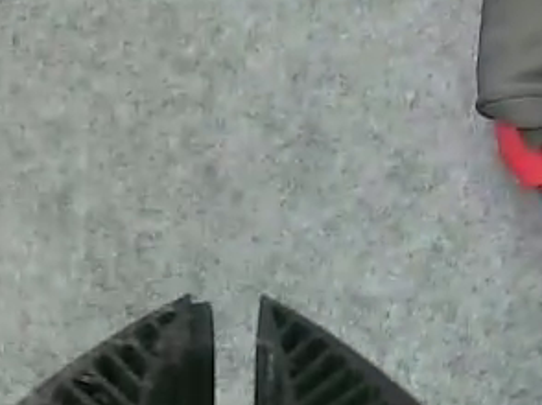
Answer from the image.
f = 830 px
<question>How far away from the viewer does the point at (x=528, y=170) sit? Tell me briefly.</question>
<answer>24.6 cm or so.</answer>
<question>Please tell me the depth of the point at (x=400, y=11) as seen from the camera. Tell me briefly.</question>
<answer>Around 28.2 cm.</answer>
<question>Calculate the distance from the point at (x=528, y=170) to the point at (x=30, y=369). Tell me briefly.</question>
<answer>About 16.0 cm, straight-line.</answer>
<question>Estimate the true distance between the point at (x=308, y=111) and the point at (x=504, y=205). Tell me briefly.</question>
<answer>About 6.9 cm, straight-line.</answer>
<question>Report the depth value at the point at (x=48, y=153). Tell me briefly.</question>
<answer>Looks like 26.9 cm.</answer>
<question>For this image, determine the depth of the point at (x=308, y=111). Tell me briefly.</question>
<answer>Estimated at 27.3 cm.</answer>
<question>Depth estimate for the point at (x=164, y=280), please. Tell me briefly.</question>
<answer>Maybe 26.0 cm.</answer>
